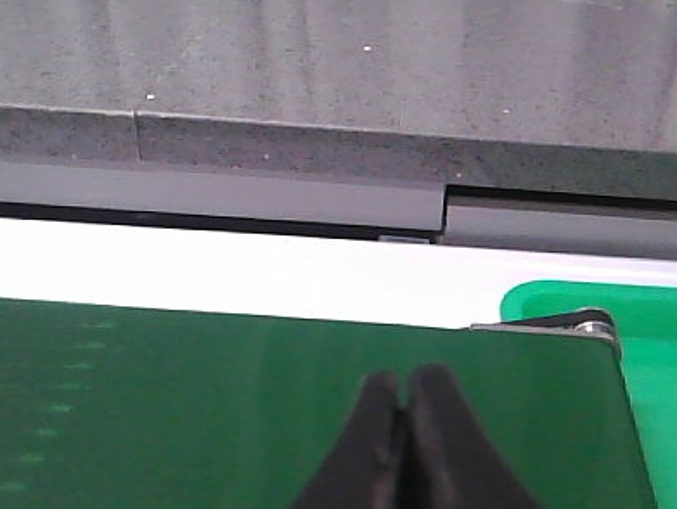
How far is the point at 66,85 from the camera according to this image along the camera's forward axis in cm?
64.6

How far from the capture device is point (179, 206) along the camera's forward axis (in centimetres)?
66.0

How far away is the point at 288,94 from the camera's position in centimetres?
64.8

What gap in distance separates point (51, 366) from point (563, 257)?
14.90 inches

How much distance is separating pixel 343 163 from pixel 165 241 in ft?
0.479

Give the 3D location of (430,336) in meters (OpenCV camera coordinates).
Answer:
(0.048, 0.043, 0.445)

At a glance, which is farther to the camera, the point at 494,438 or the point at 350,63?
the point at 350,63

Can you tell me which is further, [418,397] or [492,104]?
[492,104]

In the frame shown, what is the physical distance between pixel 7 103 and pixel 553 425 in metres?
0.439

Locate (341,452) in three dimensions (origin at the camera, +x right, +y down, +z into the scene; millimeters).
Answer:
(0, 21, 90)

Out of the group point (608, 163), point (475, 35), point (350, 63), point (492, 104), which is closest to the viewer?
point (608, 163)

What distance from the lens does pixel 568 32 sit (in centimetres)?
79.7

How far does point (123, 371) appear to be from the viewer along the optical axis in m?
0.421

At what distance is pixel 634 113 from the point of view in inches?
25.08

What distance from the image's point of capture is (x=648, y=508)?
35.2 centimetres

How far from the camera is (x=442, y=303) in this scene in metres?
0.588

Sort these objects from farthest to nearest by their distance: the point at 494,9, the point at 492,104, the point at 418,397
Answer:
the point at 494,9
the point at 492,104
the point at 418,397

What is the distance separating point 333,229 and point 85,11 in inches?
12.83

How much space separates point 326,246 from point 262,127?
0.104 m

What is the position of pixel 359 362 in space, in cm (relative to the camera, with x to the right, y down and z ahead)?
(1.1, 5.4, 42.9)

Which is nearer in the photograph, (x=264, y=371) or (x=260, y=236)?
(x=264, y=371)

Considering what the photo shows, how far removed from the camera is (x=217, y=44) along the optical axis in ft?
2.400

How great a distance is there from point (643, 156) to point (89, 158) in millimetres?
396
